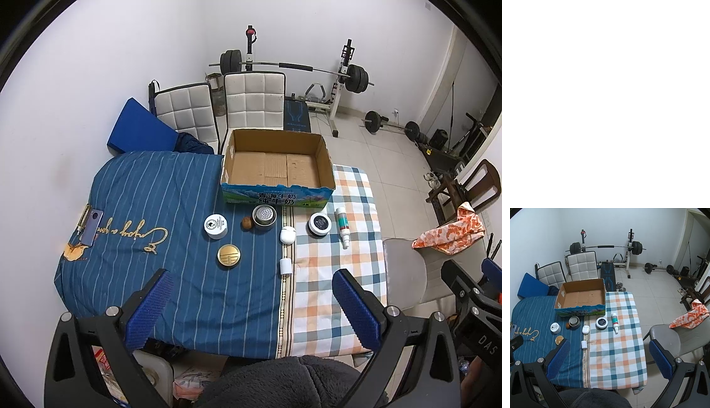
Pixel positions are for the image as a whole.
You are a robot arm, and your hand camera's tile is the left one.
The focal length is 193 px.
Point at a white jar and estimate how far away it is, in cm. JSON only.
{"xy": [216, 227], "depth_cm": 55.1}
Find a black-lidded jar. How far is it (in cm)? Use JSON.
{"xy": [319, 223], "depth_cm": 55.8}
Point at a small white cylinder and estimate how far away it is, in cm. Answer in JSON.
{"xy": [285, 267], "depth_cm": 50.2}
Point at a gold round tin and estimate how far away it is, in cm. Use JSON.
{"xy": [229, 256], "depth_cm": 51.9}
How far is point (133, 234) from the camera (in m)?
0.566
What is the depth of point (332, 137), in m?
1.856
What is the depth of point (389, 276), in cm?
74.5
